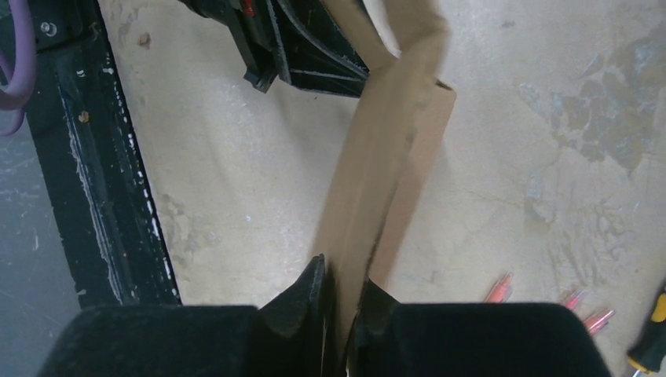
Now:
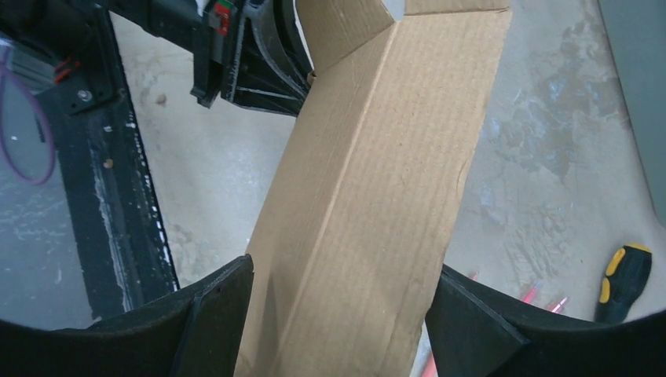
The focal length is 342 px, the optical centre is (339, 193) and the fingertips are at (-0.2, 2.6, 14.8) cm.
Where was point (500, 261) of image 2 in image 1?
[540, 264]
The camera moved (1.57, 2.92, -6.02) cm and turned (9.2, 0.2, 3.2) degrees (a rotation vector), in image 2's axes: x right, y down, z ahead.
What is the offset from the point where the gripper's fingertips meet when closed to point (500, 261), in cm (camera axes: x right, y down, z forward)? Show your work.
In image 1: (540, 264)
Lens distortion: small
Without the rotation = (540, 264) rotated by (-9.2, -0.2, -3.2) degrees = (553, 311)
Shift in x = 553 - 500 = 53 px
Pixels from centre = 553 - 339 = 214 px
Depth = (focal length * move right - pixels from centre * move ahead) / shift = (342 * 1.57 - 214 * (-6.02)) / 53 = (536.94 - (-1288.28)) / 53 = 1825.22 / 53 = 34.4 cm
Right of the camera ≈ 16.4 cm
Down from the camera ≈ 7.0 cm
From the fingertips = (right, down, depth) - fingertips = (16.4, 7.0, 34.4) - (-0.2, 2.6, 14.8) = (16.6, 4.4, 19.6) cm
Is that point where the fingertips would close? no
